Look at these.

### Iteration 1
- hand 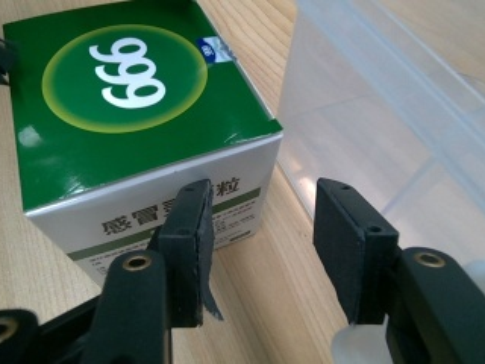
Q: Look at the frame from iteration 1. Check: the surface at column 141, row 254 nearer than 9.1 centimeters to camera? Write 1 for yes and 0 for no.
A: 1

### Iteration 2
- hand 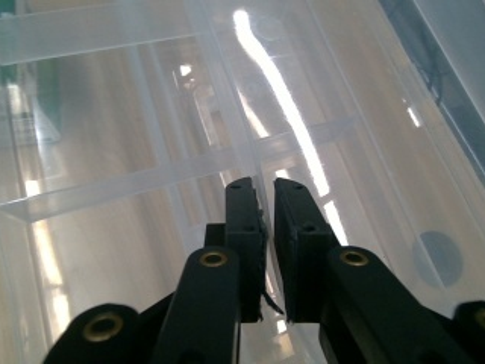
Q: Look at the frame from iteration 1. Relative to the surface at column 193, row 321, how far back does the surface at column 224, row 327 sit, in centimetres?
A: 6.9
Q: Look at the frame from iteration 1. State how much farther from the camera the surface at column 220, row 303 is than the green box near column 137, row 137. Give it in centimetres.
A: 5.0

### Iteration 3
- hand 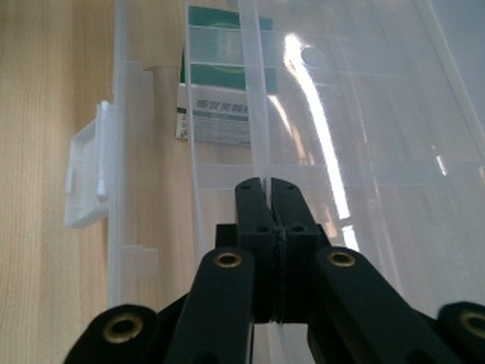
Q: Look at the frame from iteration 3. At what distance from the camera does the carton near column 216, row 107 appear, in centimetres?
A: 26.2
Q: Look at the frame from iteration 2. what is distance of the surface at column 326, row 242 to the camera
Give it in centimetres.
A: 7.9
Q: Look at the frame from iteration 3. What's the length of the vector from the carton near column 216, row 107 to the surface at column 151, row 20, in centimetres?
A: 17.8
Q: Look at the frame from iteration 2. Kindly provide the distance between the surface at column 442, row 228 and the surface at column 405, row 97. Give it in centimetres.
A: 13.1
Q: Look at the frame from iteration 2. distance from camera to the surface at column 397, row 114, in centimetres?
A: 32.2
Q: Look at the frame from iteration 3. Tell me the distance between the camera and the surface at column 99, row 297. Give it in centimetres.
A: 24.2
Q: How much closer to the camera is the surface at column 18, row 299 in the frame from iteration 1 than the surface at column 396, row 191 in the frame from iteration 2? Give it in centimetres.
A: 15.4
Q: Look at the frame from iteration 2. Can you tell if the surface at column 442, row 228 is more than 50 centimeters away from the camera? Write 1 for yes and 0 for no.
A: 0
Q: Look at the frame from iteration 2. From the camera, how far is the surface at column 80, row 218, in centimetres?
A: 24.8
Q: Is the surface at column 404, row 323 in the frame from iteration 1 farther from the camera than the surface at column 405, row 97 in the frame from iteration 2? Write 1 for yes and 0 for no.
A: 0
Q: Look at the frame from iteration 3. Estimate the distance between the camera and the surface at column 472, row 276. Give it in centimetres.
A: 21.3
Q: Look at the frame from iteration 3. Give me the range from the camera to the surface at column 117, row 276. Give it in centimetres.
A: 15.7
